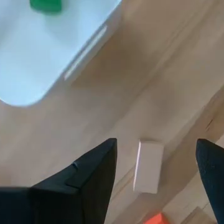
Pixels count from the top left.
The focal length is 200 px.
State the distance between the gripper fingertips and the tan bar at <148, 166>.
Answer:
14.2 cm
